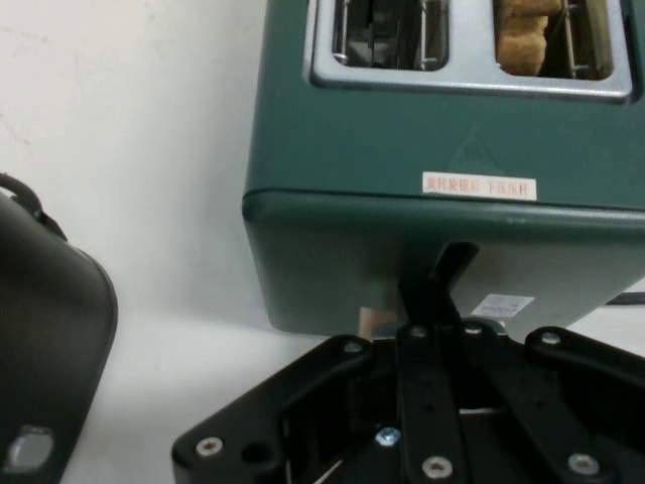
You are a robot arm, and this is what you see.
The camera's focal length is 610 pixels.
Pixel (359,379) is 16.7 cm above the work surface.
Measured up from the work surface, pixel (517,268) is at 13.0 cm.
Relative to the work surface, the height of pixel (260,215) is 15.4 cm.
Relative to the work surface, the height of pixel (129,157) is 0.0 cm.
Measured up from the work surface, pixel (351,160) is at 16.0 cm.
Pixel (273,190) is 15.9 cm above the work surface.
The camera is 30.8 cm above the work surface.
